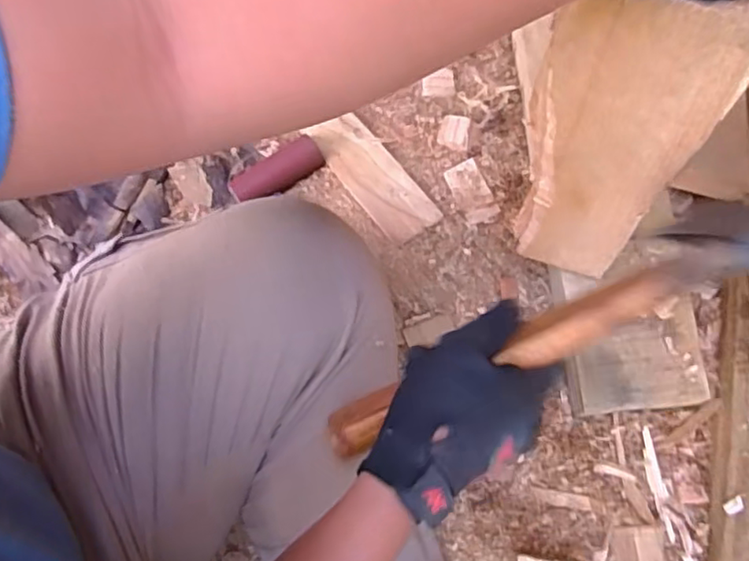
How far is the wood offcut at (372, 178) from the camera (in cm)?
67.6
